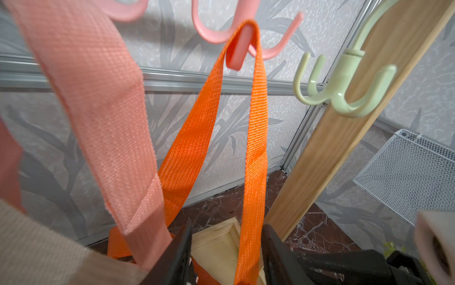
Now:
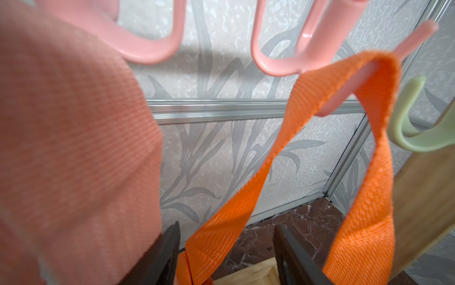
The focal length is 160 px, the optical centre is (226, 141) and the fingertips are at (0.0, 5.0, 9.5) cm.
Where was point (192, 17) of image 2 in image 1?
out of view
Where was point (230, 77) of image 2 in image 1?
[194, 50]
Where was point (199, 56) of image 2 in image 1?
[162, 25]
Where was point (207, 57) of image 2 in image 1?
[170, 27]
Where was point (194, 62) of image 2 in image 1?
[156, 30]
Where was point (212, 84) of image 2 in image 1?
[175, 55]
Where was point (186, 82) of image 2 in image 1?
[148, 50]
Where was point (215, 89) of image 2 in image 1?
[179, 61]
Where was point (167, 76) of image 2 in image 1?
[128, 42]
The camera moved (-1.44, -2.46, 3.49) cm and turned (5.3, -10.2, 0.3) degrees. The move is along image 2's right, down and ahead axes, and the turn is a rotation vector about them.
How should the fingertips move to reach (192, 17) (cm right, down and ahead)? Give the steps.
Match in image 1: out of view, so can't triangulate
Estimated depth ≈ 23.4 cm
Right of the camera ≈ -5.0 cm
Down from the camera ≈ -17.1 cm
Offset = (right, down, depth) - fingertips = (-5.0, -17.1, 23.4) - (0.0, 5.0, 9.5) = (-5.0, -22.1, 13.9) cm
Is that point where the fingertips would close? no
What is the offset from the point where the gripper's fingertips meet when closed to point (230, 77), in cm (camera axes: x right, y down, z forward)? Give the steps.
Match in image 1: (194, 50)
Lens distortion: small
Without the rotation = (194, 50) rotated by (-5.3, 10.2, -0.3) degrees = (223, 70)
Disparity in x = 223 - 230 = -7 px, too small to triangulate
Estimated depth ≈ 30.4 cm
Right of the camera ≈ 0.8 cm
Down from the camera ≈ -11.5 cm
Offset = (right, down, depth) - fingertips = (0.8, -11.5, 30.4) - (0.0, 5.0, 9.5) = (0.8, -16.5, 20.9) cm
Is that point where the fingertips would close? no
